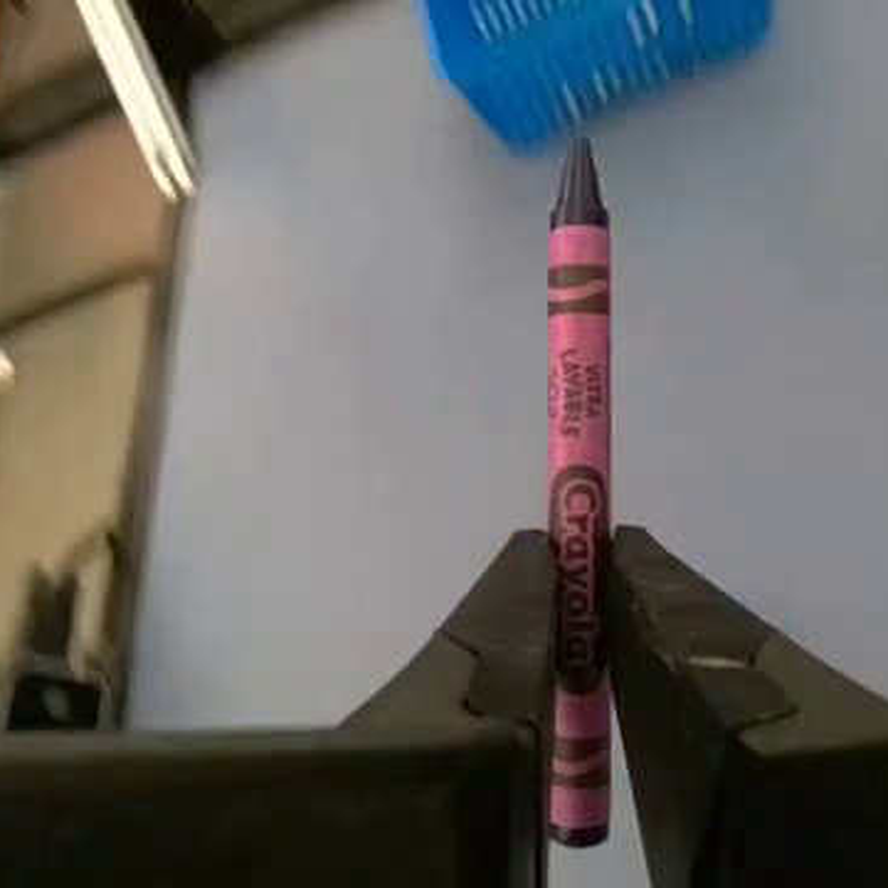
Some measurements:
Report the horizontal and vertical correction that brings the gripper in line with the purple crayon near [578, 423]. [cm] Answer in JSON. Positive means left and down.
Answer: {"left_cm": 0.1, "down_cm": -2.2}
